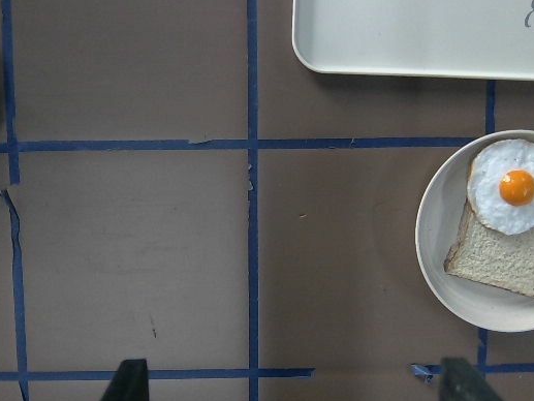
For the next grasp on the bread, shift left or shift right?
Right

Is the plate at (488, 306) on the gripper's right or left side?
Right

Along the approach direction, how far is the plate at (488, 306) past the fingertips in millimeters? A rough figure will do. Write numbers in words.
Three hundred seventeen millimetres

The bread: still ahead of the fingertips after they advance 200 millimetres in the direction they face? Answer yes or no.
Yes

